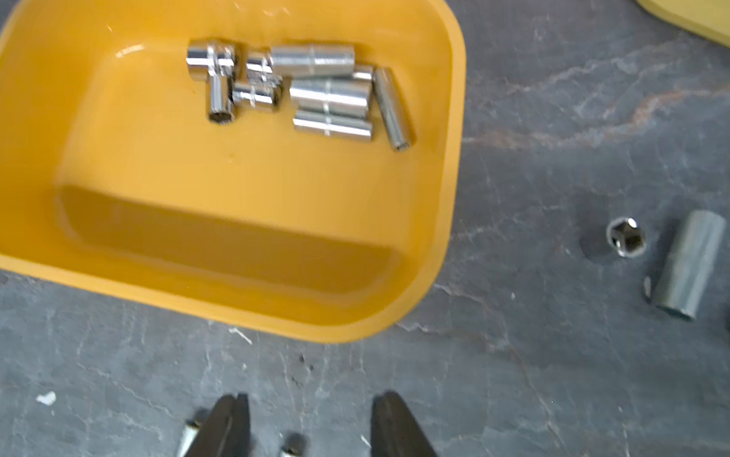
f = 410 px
Seen from the camera, pixel (152, 423) lies at a depth of 21.9 cm.
The photo places pixel (362, 152) at a depth of 23.9 cm.
The depth at pixel (42, 107) is 21.2 cm.
When pixel (291, 361) and pixel (413, 450) are compared by distance to the camera, the closer is pixel (413, 450).
The Euclidean distance from pixel (298, 191) to pixel (291, 361) measures 8.6 cm.
